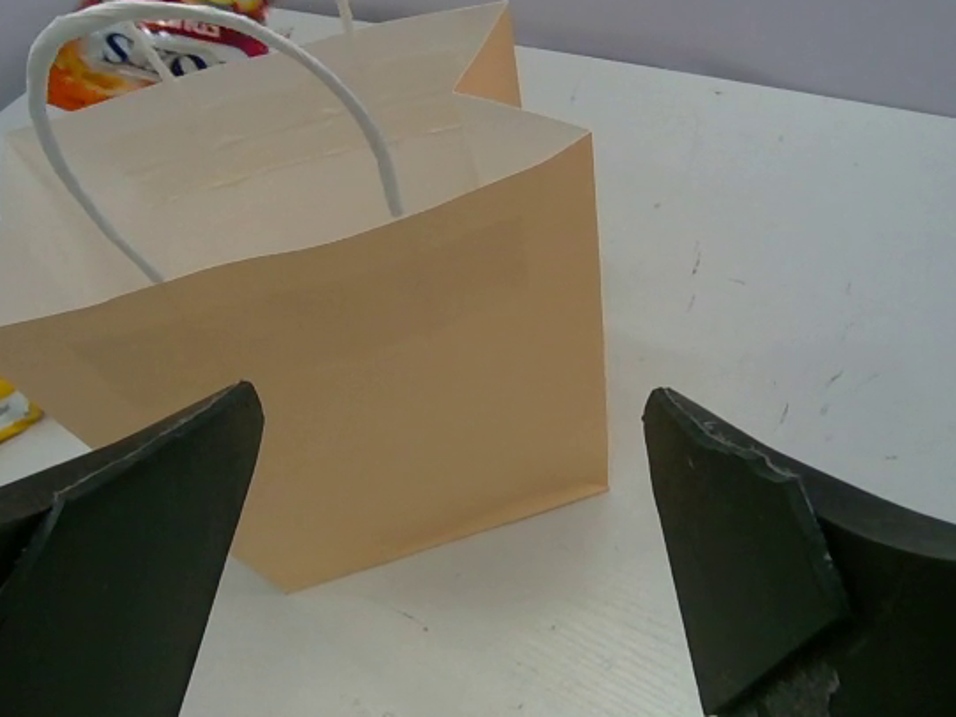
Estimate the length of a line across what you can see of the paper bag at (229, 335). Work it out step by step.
Real size ≈ 20.1 cm
Edge pixels: (30, 397), (594, 224)
Size in pixels = √((594 - 30)² + (397 - 224)²) = 590 px
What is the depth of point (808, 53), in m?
0.598
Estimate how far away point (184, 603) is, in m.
0.112
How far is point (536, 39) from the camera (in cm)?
72.4
